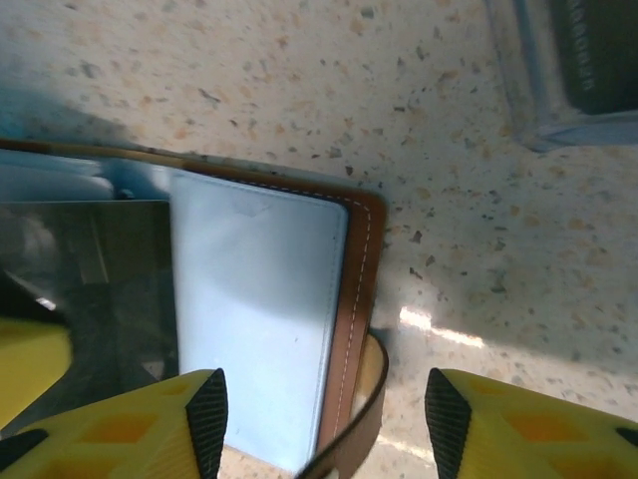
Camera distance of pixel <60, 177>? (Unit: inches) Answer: 4.5 inches
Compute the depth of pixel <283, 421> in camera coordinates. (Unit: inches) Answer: 5.1 inches
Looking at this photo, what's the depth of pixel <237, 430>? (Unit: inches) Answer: 5.4 inches
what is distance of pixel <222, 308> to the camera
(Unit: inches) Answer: 4.8 inches
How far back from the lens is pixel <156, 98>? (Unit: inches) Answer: 4.3 inches
